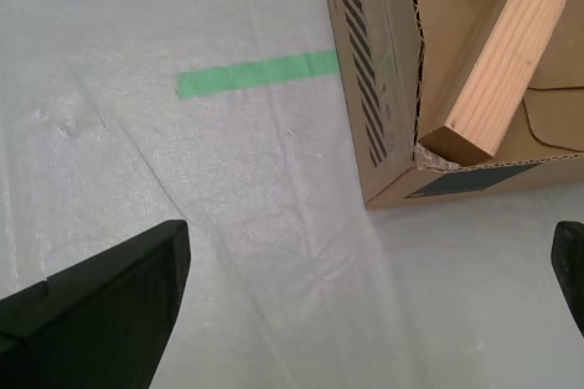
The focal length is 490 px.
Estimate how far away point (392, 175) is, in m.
0.254
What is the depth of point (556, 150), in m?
0.354
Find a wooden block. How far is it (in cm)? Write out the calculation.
Location: (506, 48)
Endpoints: (464, 55), (527, 84)
Apparent size = √((527 - 464)² + (84 - 55)²) = 69 px
Actual size ≈ 4.3 cm
Distance from the camera = focal length · actual size / apparent size = 490 · 4.3 / 69 = 30.5 cm
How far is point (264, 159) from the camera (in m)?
0.322
